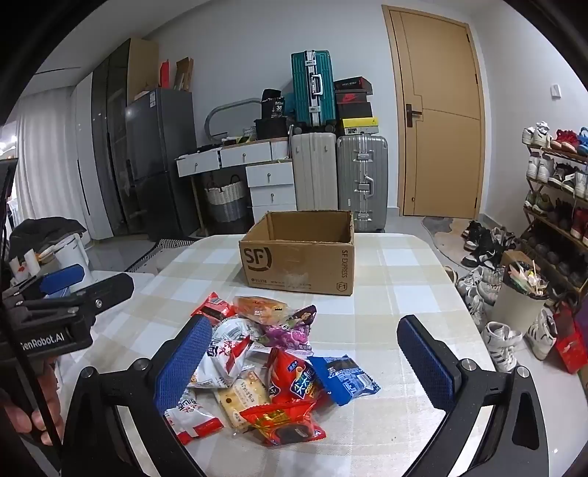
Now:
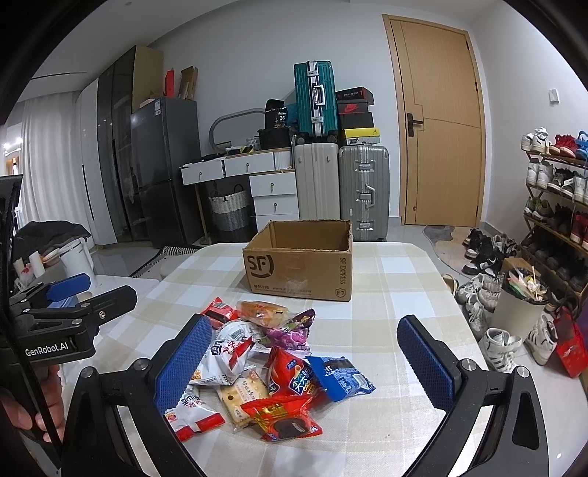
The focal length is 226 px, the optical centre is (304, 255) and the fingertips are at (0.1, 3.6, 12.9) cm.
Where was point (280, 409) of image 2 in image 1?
[282, 415]
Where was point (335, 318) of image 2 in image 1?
[337, 313]
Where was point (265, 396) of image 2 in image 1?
[265, 399]
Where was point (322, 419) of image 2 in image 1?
[325, 422]
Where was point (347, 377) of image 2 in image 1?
[351, 378]
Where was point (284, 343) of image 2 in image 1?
[285, 343]
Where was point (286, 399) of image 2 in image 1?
[288, 405]
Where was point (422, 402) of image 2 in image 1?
[429, 402]
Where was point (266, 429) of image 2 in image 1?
[267, 436]
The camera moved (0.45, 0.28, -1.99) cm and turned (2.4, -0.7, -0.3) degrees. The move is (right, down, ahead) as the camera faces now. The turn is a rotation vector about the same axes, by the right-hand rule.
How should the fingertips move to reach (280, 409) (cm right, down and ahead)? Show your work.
Same point in image 1: (282, 415)
Lens distortion: too large to triangulate
Depth ≈ 18.0 cm
Right of the camera ≈ -2.3 cm
Down from the camera ≈ 14.8 cm
Offset = (right, down, depth) − fingertips = (-2.3, 14.8, 18.0) − (0.1, 3.6, 12.9) = (-2.4, 11.2, 5.1) cm
Between the fingers? no
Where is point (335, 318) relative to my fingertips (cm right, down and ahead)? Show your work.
Same point in image 1: (337, 313)
Lens distortion: small
Corrected for the turn = (337, 313) rotated by (-2.4, 0.7, 0.3) degrees = (340, 324)
Shift in y = 324 − 318 = 6 px, too small to triangulate
Depth ≈ 38.0 cm
Right of the camera ≈ 5.4 cm
Down from the camera ≈ 11.0 cm
Offset = (right, down, depth) − fingertips = (5.4, 11.0, 38.0) − (0.1, 3.6, 12.9) = (5.3, 7.4, 25.1) cm
Between the fingers? no
